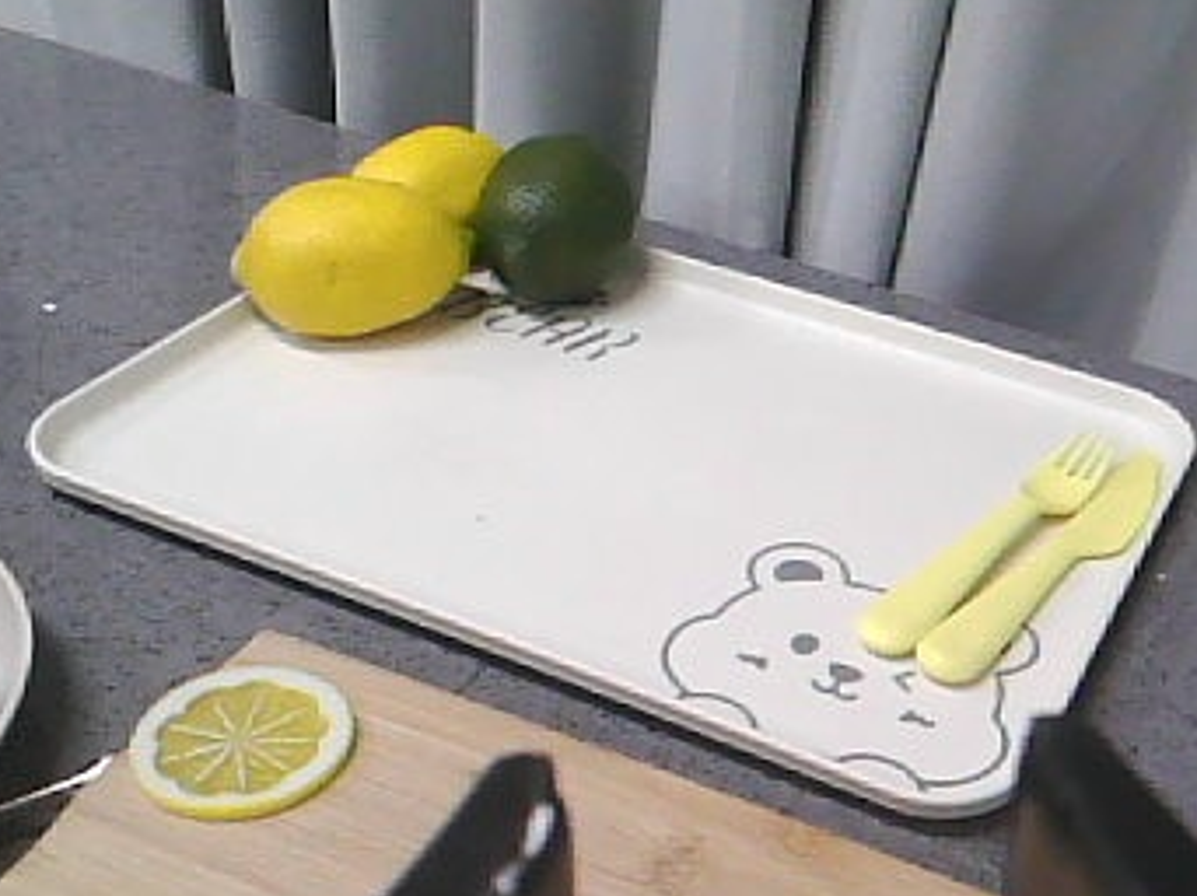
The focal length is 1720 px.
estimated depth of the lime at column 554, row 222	70.1 cm
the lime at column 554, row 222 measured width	6.7 cm
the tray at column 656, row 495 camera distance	62.5 cm
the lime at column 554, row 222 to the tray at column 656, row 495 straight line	13.9 cm
